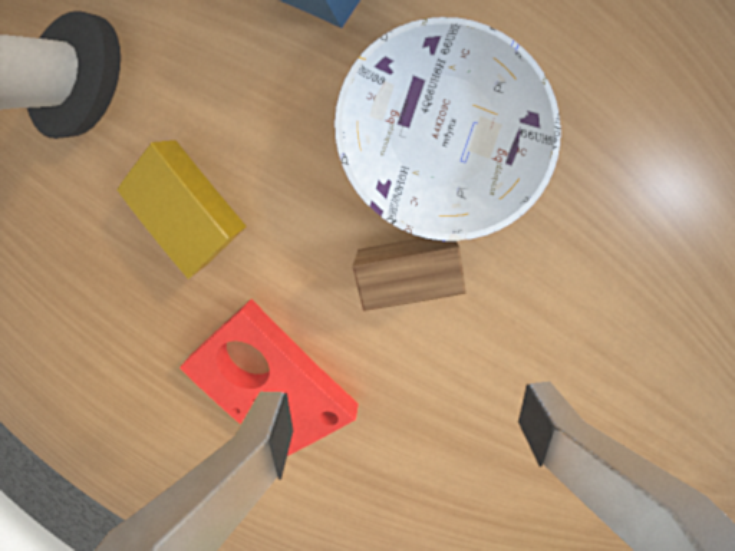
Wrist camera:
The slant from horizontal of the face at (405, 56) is 52 degrees.
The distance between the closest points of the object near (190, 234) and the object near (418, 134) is 7.2cm.
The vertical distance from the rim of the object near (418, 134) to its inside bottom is 3.0cm.
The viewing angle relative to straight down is 22 degrees.
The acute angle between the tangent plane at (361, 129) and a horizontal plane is 53 degrees.
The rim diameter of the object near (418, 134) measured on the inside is 9.8cm.
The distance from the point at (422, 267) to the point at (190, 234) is 12.5cm.
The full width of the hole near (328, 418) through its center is 1.3cm.
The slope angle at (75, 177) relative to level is 0 degrees.
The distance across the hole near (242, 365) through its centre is 3.8cm.
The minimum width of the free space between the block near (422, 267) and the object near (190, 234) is 6.7cm.
